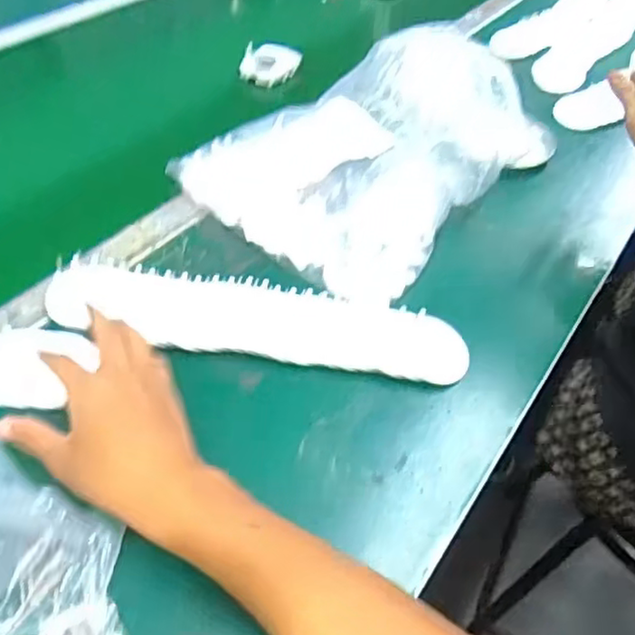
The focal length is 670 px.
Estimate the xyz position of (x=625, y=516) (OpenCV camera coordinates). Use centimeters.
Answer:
(33.3, 21.6, 72.4)

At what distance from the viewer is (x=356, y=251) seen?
0.608 metres

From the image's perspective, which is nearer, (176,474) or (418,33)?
(176,474)

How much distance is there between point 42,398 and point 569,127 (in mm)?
695

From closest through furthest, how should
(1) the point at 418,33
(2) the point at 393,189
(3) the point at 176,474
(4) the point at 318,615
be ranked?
(4) the point at 318,615, (3) the point at 176,474, (2) the point at 393,189, (1) the point at 418,33

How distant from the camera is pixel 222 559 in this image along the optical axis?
0.360 metres

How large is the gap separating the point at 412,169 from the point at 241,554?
0.389m

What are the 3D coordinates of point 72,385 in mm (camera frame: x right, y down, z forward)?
(-149, 41, 406)

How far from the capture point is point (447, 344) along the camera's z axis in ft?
1.805

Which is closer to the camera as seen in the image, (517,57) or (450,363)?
(450,363)

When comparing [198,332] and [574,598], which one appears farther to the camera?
[574,598]

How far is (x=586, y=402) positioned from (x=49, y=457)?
58.5 cm

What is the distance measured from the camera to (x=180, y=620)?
1.261ft

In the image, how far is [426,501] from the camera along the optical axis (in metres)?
0.452

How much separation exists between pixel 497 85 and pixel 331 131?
0.178 meters

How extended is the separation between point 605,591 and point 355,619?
37.84 inches

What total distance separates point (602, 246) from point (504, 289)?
0.427 feet

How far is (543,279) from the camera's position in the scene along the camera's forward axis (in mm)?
630

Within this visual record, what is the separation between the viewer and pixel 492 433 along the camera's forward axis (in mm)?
493

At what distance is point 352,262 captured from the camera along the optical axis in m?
0.602

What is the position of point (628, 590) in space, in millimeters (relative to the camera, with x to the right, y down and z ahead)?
(514, 451, 1107)

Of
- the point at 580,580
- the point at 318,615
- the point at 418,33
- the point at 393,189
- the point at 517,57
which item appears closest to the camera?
the point at 318,615

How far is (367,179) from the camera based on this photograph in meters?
0.614
